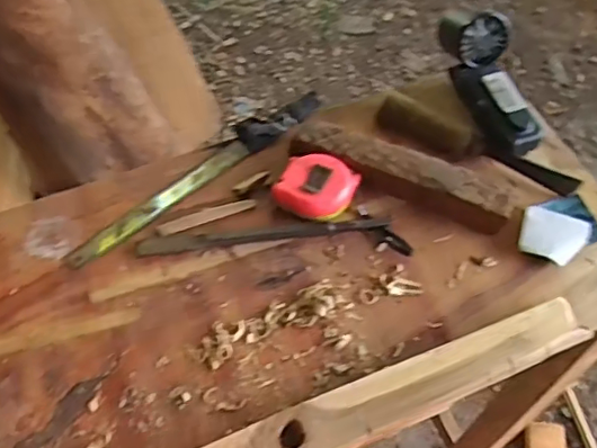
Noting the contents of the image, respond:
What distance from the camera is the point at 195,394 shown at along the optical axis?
51.7 cm

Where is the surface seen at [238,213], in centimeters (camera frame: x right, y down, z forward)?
(-5.8, -1.0, 61.5)

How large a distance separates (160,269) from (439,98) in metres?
0.356

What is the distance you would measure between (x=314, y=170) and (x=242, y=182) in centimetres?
7.4

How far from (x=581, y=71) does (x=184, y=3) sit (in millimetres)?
1327

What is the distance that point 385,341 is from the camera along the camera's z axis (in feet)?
1.790

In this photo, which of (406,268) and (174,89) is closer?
(406,268)

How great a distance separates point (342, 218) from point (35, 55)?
854 mm

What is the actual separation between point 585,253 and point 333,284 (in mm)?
243

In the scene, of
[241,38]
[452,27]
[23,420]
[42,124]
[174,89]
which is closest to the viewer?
[23,420]

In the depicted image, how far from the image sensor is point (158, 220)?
0.605m

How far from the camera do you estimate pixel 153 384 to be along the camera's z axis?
0.523 meters

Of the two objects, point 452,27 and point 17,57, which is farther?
point 17,57

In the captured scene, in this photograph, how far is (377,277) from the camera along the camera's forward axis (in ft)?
1.896

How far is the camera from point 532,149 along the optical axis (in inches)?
25.15

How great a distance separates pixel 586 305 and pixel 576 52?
1660 millimetres

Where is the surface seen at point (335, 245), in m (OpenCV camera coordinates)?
(0.034, 0.021, 0.599)

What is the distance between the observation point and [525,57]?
2.037m

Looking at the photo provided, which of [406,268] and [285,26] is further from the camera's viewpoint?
[285,26]

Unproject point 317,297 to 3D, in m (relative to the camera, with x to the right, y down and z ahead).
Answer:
(0.016, 0.064, 0.553)

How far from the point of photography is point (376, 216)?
616mm

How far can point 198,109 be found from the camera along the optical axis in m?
1.564

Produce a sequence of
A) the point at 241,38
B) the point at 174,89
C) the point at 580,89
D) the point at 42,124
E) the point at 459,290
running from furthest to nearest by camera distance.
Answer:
the point at 241,38 → the point at 580,89 → the point at 174,89 → the point at 42,124 → the point at 459,290
